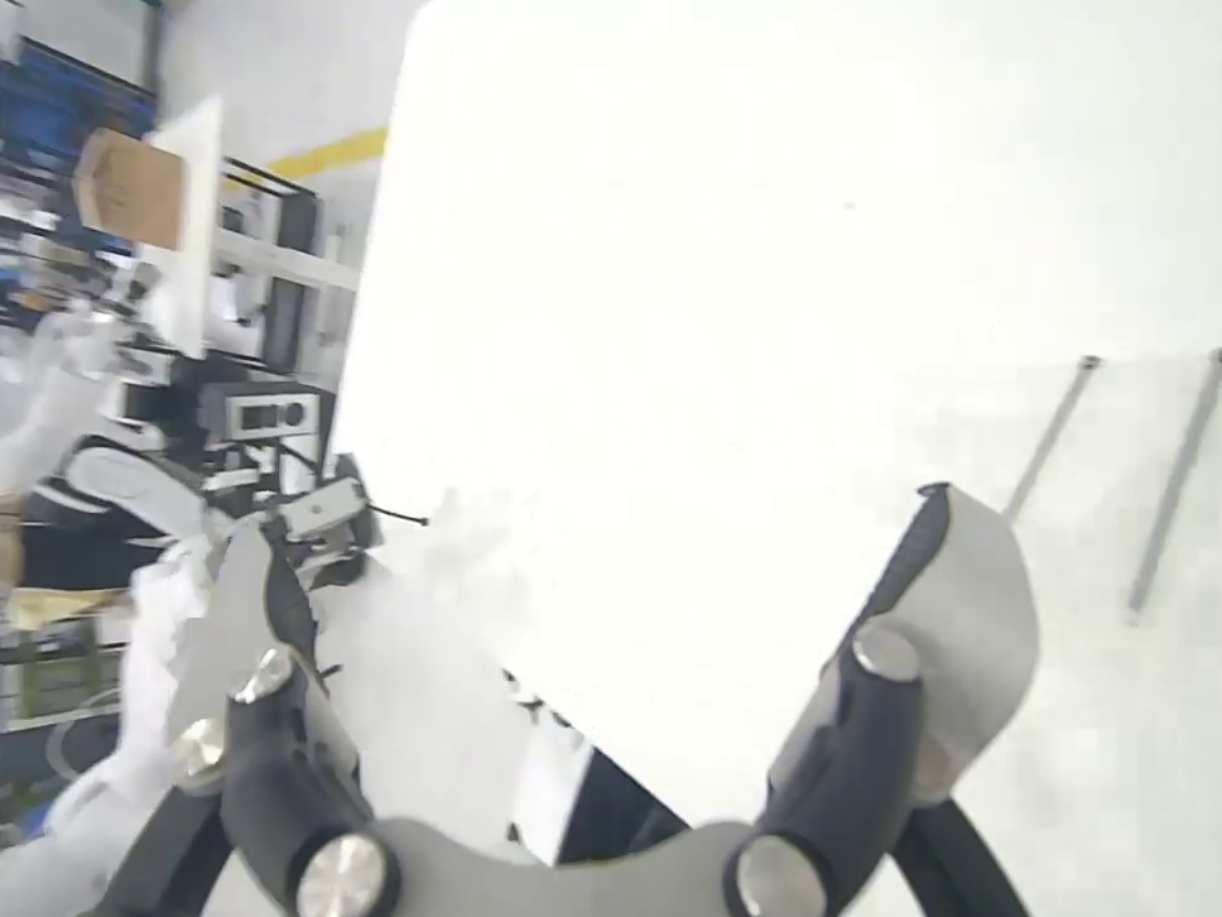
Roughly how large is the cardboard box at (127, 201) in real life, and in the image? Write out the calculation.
True size ≈ 23.2 cm
Opposite edges: (119, 236), (143, 141)
Apparent size = √((143 − 119)² + (236 − 141)²) = 98 px
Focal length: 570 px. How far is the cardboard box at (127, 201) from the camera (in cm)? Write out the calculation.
Depth = focal length × true size / apparent size = 570 × 23.2 / 98 = 134.9 cm
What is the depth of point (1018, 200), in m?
0.248
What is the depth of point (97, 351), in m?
1.290
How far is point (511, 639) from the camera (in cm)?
46.0
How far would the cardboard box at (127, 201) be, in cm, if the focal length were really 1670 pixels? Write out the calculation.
Depth = focal length × true size / apparent size = 1670 × 23.2 / 98 = 395.3 cm
